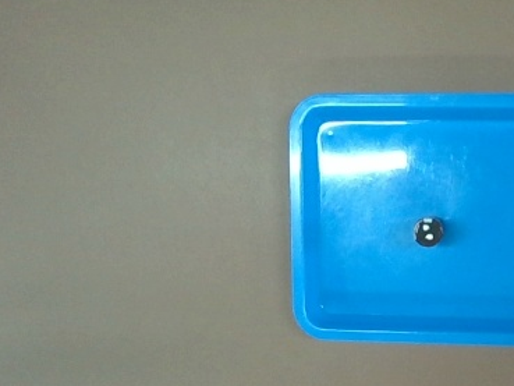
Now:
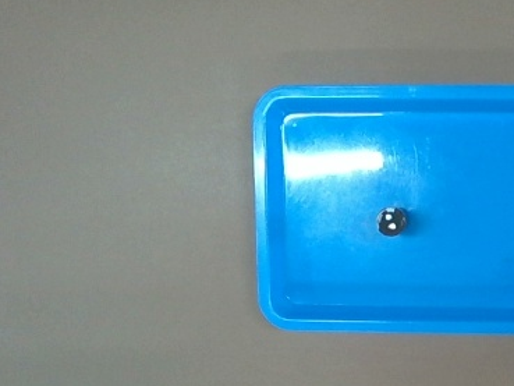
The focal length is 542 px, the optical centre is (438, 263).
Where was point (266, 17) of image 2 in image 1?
[303, 24]
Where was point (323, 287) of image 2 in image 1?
[358, 296]
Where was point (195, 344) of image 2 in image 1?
[229, 352]
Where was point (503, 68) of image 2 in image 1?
out of view
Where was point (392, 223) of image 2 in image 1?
[429, 234]
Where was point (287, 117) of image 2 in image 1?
[323, 125]
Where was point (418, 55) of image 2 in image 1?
[456, 62]
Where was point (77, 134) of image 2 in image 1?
[114, 141]
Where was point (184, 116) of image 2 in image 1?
[220, 123]
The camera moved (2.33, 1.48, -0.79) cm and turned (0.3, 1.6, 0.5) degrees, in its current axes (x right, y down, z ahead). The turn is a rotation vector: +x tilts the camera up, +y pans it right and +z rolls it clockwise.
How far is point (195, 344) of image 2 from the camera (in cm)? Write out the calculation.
Match in image 1: (229, 352)
Lens distortion: small
Corrected for the turn = (229, 352) rotated by (-0.3, -1.6, -0.5) degrees = (212, 358)
Disparity in x = 212 - 195 = 17 px
Pixels from centre = 212 - 438 = -226 px
Depth = (focal length * move right - pixels from centre * move ahead) / disparity = (542 * 2.33 - (-226) * (-0.79)) / 17 = (1262.86 - 178.54) / 17 = 1084.32 / 17 = 63.8 cm
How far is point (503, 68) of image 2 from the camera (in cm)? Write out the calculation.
Match in image 1: out of view, so can't triangulate
Depth by eye ~ 58.6 cm
